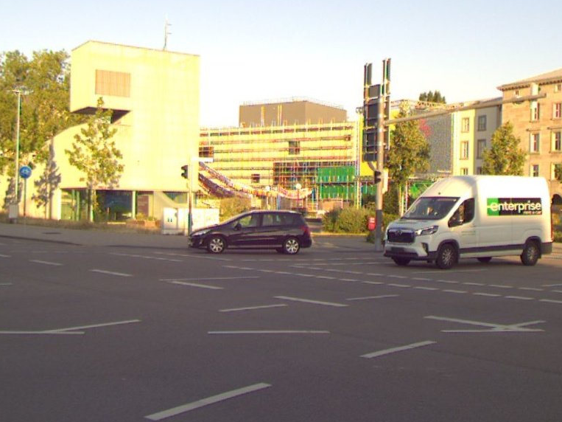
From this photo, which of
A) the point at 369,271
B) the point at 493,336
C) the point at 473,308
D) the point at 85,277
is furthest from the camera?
the point at 369,271

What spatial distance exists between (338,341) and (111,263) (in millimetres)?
10983

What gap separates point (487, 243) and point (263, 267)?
742cm

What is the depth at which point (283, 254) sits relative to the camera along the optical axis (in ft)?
82.9

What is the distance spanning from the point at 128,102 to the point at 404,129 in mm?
28808

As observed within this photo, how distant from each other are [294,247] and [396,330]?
55.7ft

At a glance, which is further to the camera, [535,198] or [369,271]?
[535,198]

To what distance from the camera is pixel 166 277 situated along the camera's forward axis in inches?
601

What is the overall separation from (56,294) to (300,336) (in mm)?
4886

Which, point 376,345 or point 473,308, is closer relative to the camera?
point 376,345

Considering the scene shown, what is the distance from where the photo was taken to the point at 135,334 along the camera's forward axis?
8.39m

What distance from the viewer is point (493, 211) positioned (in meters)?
22.2

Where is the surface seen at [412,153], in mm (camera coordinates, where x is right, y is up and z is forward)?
(6359, 2669, 35517)

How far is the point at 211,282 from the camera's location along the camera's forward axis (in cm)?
1454

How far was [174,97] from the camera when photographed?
59.0 meters

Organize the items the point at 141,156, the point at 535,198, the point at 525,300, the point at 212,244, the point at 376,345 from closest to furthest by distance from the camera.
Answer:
the point at 376,345, the point at 525,300, the point at 535,198, the point at 212,244, the point at 141,156

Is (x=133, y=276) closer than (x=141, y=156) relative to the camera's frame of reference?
Yes

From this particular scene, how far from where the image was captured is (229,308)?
10754 millimetres

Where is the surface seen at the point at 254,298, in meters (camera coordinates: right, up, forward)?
(-0.46, -1.42, 12.27)

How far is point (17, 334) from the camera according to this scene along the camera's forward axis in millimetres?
8001

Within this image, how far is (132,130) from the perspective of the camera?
187ft

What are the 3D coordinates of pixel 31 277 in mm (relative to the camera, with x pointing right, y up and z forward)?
(-4978, -1262, 14230)

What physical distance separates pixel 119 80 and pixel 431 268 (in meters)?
41.4
